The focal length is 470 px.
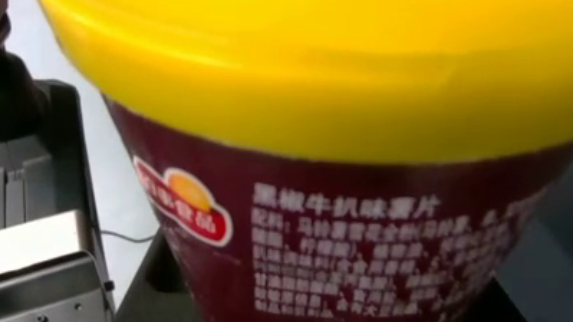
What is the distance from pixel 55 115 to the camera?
50.0 centimetres

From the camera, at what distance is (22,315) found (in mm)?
392

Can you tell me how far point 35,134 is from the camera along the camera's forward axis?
484 millimetres

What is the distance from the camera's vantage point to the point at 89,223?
1.382 feet

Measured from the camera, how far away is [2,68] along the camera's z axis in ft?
1.445

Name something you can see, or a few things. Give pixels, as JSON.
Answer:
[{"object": "held can", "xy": [348, 125]}]

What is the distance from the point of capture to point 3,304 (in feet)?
1.272
